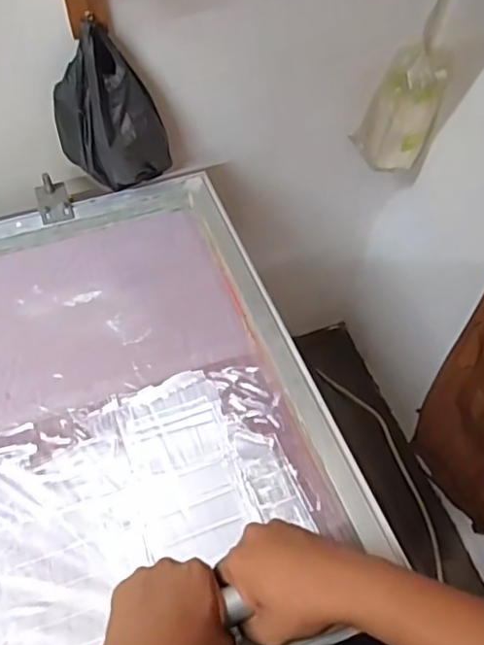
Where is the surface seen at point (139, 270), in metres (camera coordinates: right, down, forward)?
(-0.147, -0.075, 0.855)

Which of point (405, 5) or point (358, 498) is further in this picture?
point (405, 5)

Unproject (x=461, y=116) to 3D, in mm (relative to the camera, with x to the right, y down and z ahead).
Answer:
(378, -357, 1030)

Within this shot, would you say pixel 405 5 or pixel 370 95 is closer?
pixel 405 5

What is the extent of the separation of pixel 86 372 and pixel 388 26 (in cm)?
76.7

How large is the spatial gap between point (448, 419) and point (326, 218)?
514 mm

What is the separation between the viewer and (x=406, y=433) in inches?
62.08

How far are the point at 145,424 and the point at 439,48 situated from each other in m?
0.79

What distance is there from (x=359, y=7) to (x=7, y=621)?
1.03 metres

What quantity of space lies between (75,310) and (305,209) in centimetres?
71.5

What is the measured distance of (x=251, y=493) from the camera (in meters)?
0.68

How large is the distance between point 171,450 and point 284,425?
0.14 meters

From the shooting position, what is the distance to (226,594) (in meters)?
0.50

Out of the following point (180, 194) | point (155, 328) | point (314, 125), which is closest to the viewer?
point (155, 328)

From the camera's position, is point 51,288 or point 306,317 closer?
point 51,288

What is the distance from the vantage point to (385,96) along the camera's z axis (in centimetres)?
108.5

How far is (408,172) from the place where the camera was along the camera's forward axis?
46.09 inches

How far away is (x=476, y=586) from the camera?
1438mm

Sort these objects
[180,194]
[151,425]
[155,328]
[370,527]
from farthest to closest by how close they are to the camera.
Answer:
1. [180,194]
2. [155,328]
3. [151,425]
4. [370,527]

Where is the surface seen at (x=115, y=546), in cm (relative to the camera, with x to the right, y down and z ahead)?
(-13.5, 23.8, 64.1)

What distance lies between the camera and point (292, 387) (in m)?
0.73

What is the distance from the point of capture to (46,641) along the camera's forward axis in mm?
587

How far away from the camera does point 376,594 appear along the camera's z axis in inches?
17.58
